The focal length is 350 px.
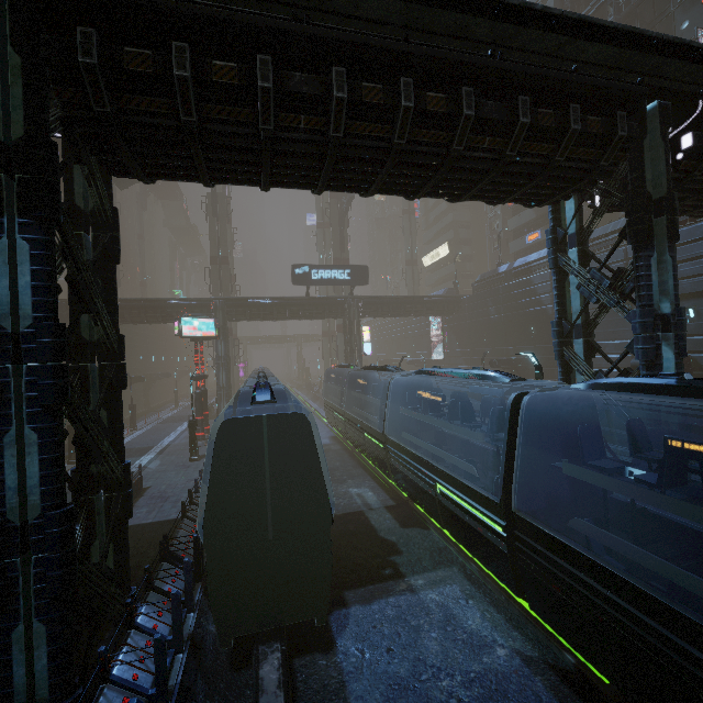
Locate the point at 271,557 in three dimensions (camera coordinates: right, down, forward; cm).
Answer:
(-176, 454, 775)

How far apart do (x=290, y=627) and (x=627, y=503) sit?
347 inches

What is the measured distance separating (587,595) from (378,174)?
9.46 m

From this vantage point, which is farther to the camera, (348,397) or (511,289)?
(511,289)

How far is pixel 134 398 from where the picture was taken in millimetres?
47062

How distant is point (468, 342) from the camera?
132ft

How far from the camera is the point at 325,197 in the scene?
5825 centimetres

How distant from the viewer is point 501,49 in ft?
24.1

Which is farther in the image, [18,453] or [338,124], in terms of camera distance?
[338,124]

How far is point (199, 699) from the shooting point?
675 centimetres

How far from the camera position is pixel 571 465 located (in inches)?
263

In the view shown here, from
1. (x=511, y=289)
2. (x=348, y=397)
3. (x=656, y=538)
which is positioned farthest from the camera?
(x=511, y=289)

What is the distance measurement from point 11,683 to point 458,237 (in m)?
68.3

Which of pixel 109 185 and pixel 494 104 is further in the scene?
pixel 109 185

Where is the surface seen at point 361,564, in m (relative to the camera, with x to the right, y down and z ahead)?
(0.35, 7.14, 11.80)

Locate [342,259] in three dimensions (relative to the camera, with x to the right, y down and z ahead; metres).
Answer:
(-1.28, -12.53, 48.03)

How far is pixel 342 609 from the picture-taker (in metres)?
9.75

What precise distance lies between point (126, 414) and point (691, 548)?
170ft

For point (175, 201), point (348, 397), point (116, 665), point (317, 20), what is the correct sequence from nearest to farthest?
point (116, 665), point (317, 20), point (348, 397), point (175, 201)

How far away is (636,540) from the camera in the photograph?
23.0 ft

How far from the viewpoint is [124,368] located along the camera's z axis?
27.1 feet

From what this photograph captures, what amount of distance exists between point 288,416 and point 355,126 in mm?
6157

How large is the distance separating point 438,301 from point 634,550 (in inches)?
1409
